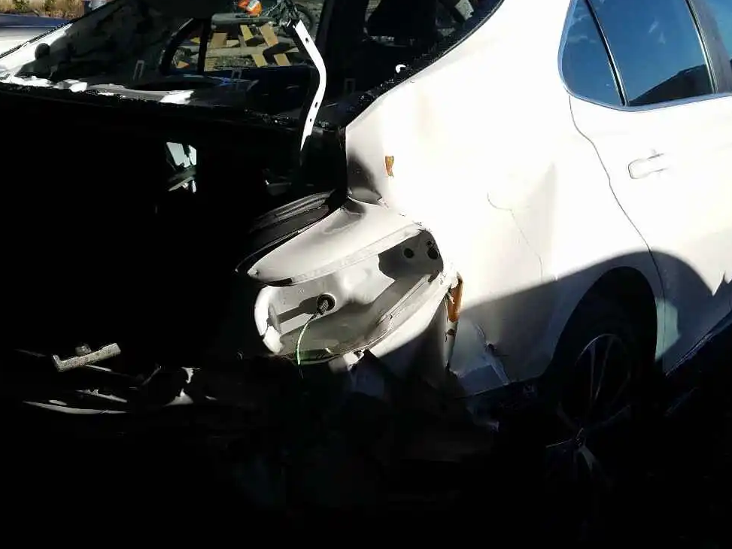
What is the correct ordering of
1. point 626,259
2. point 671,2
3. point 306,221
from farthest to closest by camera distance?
point 671,2
point 626,259
point 306,221

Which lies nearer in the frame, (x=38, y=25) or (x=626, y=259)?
(x=626, y=259)

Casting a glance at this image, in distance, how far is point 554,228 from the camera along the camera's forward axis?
7.92ft

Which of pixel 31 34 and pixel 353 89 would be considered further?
pixel 31 34

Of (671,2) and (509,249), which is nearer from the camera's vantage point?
(509,249)

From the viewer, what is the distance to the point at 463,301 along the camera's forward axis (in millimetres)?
2161

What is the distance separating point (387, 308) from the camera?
6.65 ft

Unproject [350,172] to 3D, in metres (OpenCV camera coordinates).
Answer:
(-0.03, -0.22, 2.14)

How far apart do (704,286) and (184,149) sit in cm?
172

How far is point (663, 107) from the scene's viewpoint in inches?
118

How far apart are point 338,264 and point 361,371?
22 centimetres

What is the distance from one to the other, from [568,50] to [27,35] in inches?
175

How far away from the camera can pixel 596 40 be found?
2864 millimetres

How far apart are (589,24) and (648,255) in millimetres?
686

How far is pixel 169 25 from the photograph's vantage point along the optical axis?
3.80 metres

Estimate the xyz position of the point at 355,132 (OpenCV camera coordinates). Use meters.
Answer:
(-0.02, -0.31, 2.16)

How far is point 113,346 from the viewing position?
2165 millimetres

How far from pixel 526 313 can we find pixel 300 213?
0.59 m

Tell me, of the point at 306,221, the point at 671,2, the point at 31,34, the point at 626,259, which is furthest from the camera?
the point at 31,34

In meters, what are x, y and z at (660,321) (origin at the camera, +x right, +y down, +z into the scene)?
(0.86, 0.14, 2.94)

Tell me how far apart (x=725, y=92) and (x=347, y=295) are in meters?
1.99

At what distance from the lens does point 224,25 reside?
4.25 metres

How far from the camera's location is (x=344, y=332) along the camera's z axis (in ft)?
6.54
